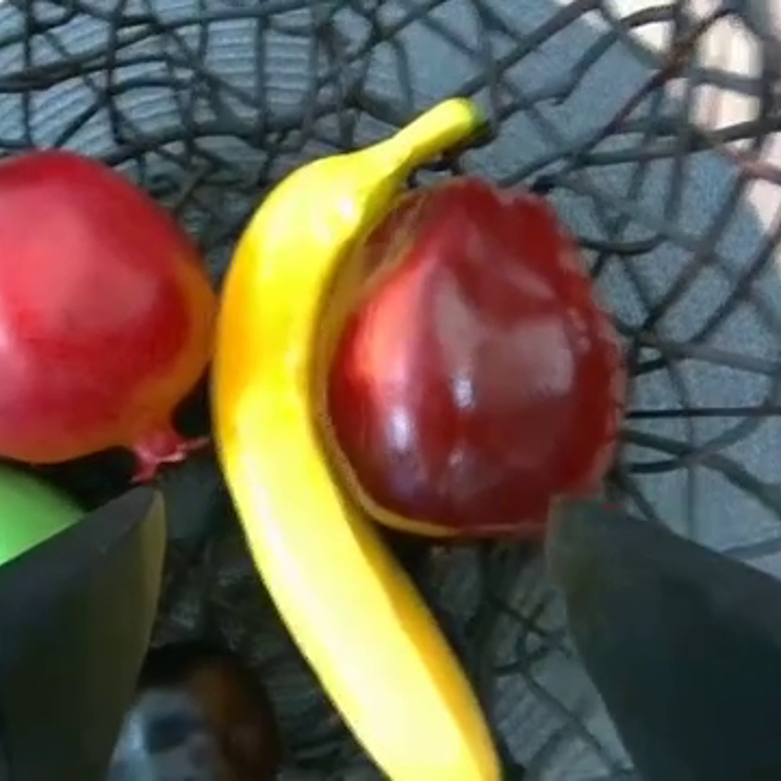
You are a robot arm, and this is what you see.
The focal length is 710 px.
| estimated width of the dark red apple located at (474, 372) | 6.7 cm |
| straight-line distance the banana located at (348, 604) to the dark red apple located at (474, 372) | 7.0 cm |
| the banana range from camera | 18.1 cm |
